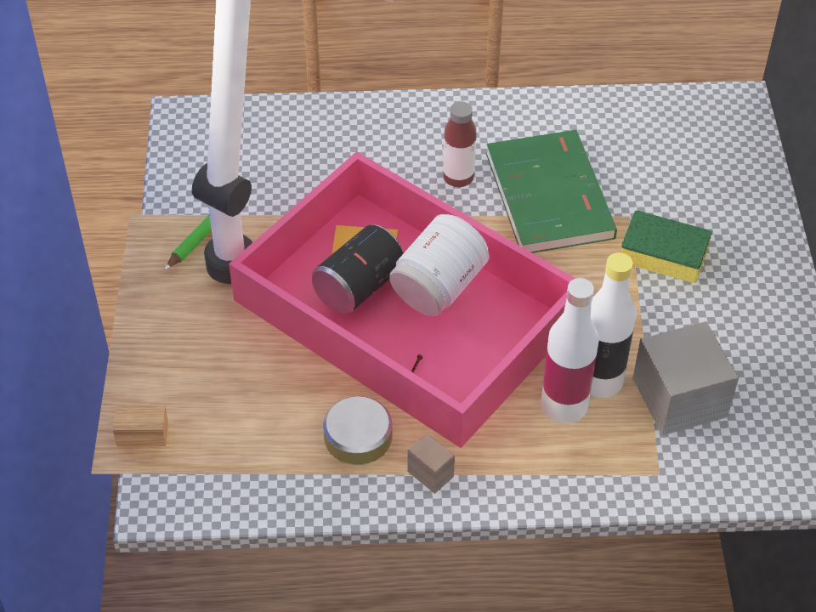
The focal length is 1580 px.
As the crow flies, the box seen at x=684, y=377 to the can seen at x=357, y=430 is 0.40 m.
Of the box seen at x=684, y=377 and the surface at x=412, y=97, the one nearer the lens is the box seen at x=684, y=377.
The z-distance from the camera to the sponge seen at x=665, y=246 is 2.12 m.
